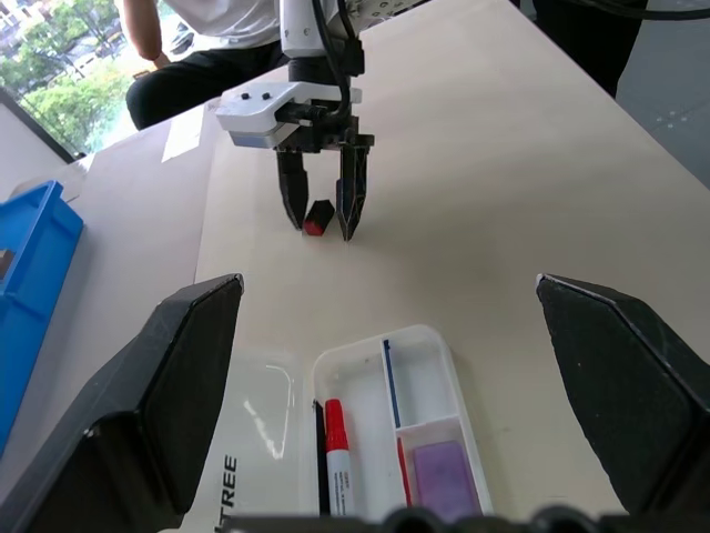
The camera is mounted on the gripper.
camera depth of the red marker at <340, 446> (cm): 25.2
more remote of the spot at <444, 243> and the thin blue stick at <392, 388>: spot at <444, 243>
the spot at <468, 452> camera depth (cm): 23.1
